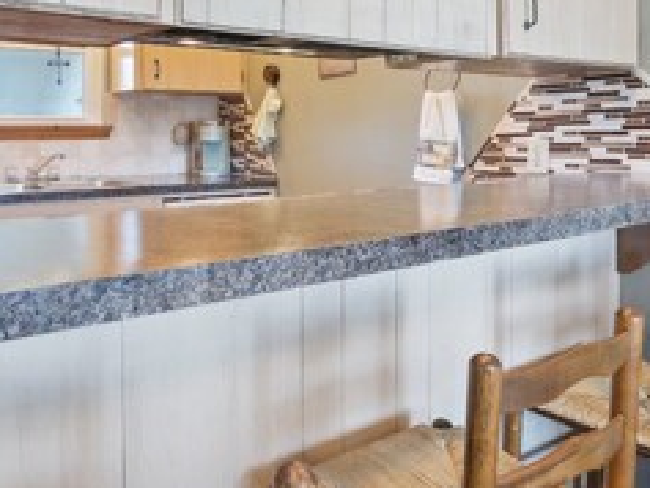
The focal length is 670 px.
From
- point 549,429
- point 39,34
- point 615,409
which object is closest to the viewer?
point 615,409

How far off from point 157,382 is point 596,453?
0.64 metres

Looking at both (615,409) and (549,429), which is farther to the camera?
(549,429)

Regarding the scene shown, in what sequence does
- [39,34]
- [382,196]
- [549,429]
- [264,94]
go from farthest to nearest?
[264,94] → [549,429] → [382,196] → [39,34]

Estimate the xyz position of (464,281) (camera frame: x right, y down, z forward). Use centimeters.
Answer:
(32, 7, 165)

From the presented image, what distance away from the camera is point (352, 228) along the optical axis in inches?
41.9

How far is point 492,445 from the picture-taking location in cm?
88

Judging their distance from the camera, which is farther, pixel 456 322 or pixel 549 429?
pixel 549 429

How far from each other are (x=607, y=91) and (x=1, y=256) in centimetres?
207

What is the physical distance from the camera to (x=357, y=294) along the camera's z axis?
4.63 feet

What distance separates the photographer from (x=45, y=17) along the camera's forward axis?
108 cm

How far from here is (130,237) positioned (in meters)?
0.97

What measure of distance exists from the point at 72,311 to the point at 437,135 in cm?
196

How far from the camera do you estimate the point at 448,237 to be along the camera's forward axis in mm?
1031

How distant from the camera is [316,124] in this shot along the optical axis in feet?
11.2

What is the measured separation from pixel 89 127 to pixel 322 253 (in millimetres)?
3275

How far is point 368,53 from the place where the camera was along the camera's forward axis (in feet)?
5.29

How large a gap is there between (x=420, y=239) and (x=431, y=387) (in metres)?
0.70

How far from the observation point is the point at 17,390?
3.13 ft

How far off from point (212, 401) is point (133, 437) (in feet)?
0.50

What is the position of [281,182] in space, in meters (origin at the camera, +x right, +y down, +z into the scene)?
(-0.27, -0.37, 3.73)

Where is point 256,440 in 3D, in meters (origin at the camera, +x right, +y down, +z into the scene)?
(-0.13, 0.34, 1.28)

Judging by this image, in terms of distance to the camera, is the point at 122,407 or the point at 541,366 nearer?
the point at 541,366
